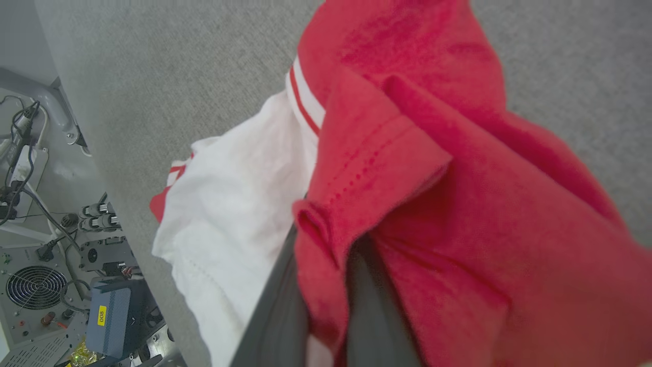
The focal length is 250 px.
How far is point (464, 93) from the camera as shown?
8.8 centimetres

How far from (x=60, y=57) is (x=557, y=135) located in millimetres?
368

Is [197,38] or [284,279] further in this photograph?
[197,38]

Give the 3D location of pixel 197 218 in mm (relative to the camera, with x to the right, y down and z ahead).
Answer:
(-60, 19, 117)

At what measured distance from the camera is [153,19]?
17.0 cm

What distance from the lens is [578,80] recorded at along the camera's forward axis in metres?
0.095

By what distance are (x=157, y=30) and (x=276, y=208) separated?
0.161 m

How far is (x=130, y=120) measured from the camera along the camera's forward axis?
170 millimetres

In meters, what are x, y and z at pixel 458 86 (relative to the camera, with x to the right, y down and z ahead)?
(0.049, -0.033, 0.088)

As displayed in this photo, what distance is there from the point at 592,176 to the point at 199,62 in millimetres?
196

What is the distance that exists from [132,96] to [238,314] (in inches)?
6.52

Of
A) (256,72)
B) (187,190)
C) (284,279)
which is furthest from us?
(256,72)

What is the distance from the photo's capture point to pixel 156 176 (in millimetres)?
158

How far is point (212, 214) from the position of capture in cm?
11.2

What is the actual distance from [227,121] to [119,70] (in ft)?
0.370

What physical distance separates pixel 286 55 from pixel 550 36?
0.121 metres

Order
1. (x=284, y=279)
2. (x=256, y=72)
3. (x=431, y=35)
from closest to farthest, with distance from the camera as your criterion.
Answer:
(x=284, y=279) → (x=431, y=35) → (x=256, y=72)

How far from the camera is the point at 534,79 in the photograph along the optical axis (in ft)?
0.324

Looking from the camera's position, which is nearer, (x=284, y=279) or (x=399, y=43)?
(x=284, y=279)

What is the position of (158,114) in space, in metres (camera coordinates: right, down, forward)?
(-0.108, -0.041, 0.160)

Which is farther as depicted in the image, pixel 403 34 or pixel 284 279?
pixel 403 34

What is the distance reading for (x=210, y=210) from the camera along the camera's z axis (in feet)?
0.368

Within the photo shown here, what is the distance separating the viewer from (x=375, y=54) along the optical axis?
0.316ft
